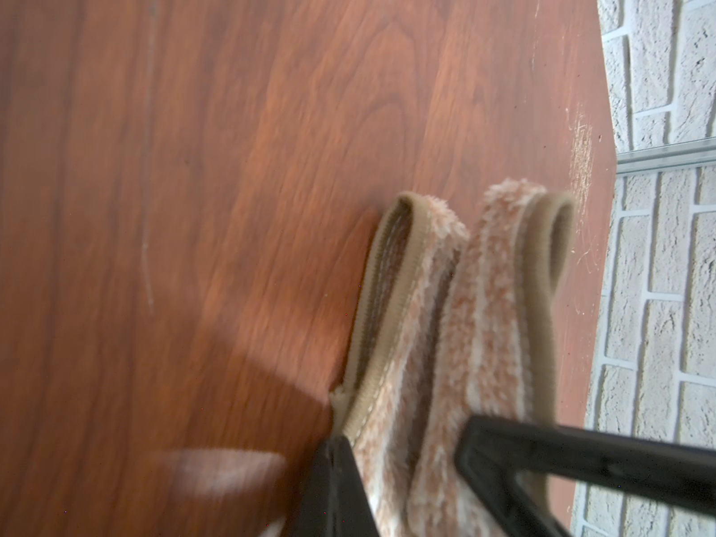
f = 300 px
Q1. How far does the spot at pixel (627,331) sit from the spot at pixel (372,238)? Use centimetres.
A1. 69.6 cm.

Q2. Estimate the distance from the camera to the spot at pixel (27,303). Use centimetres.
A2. 4.6 cm.

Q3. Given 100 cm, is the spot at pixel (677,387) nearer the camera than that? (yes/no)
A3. Yes.

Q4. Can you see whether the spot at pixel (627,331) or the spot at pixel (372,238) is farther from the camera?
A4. The spot at pixel (627,331).

